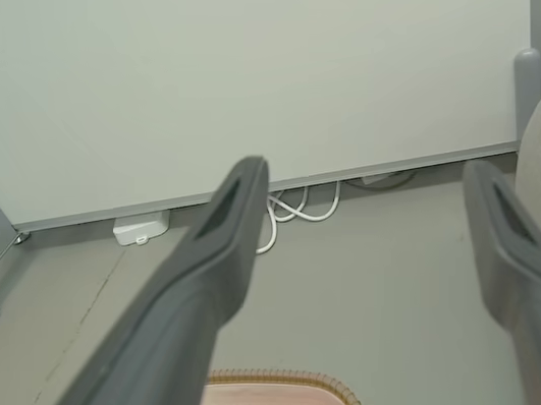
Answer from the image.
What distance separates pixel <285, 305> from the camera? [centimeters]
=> That's 75.9 centimeters.
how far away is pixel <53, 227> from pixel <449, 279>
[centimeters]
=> About 72.4 centimeters.
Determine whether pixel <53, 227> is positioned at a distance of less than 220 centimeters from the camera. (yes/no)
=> Yes
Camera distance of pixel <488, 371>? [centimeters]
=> Estimated at 57.6 centimeters.
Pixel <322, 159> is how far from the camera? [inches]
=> Depth: 32.7 inches.
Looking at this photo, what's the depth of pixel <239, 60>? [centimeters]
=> Close to 73.8 centimeters.
